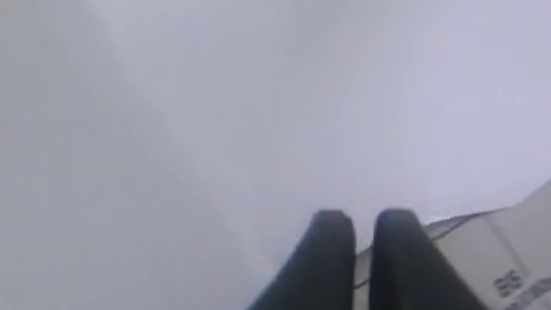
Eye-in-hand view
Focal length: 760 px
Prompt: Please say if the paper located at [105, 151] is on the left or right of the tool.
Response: Left

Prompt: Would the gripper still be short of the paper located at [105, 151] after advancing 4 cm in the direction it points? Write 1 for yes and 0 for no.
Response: 1

